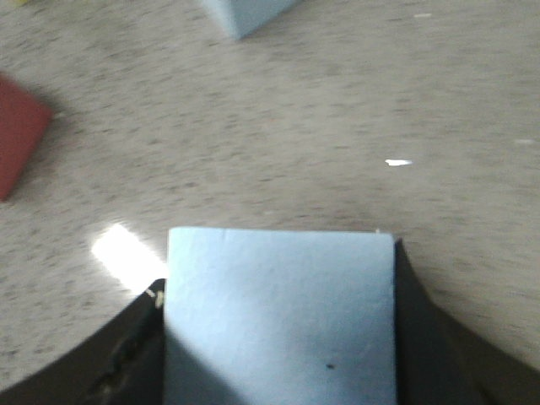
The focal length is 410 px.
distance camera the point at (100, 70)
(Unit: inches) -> 9.8
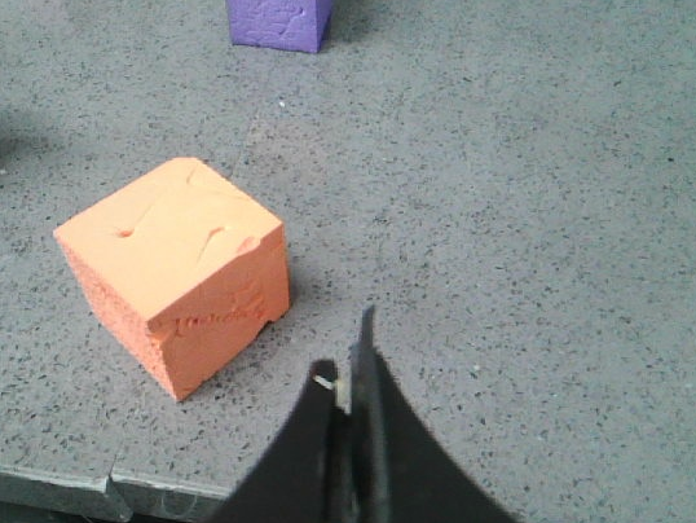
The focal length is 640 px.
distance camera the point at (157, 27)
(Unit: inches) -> 17.0
